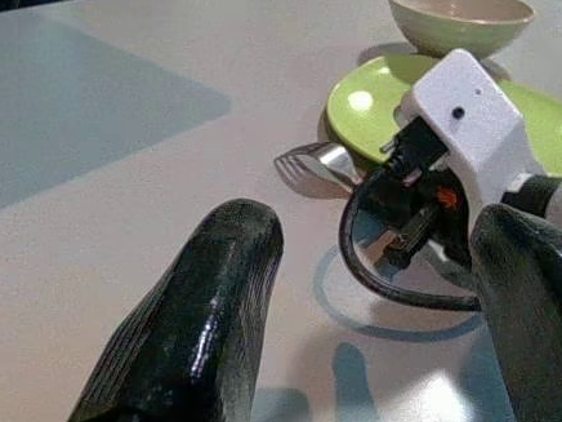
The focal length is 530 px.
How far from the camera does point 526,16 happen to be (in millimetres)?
508

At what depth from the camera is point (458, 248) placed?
264mm

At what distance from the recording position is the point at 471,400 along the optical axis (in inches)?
8.78

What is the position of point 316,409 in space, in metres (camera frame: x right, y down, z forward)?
(0.015, 0.082, 0.221)

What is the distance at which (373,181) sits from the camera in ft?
0.78

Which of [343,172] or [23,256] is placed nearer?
[23,256]

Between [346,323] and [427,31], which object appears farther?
[427,31]

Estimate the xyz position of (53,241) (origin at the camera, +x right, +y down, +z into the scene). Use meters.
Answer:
(-0.125, 0.017, 0.305)

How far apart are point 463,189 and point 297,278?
0.10 metres

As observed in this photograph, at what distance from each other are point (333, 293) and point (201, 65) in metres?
0.32

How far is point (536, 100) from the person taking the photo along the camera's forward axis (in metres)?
0.44

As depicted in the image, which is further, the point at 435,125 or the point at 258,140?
the point at 258,140

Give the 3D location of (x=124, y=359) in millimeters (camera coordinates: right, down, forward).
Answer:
(-18, 18, 66)

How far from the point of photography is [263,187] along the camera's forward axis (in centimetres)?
34.5

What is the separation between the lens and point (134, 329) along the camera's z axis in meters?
0.07

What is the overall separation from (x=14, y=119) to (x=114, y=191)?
0.14 meters

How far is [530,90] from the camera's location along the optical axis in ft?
1.50

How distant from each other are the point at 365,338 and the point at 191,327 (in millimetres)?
196

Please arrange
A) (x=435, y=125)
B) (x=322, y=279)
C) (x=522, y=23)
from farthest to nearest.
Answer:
(x=522, y=23)
(x=322, y=279)
(x=435, y=125)

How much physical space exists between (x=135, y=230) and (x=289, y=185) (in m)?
0.10

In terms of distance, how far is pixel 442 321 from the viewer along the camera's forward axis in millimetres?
256

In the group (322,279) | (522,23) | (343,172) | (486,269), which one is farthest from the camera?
(522,23)
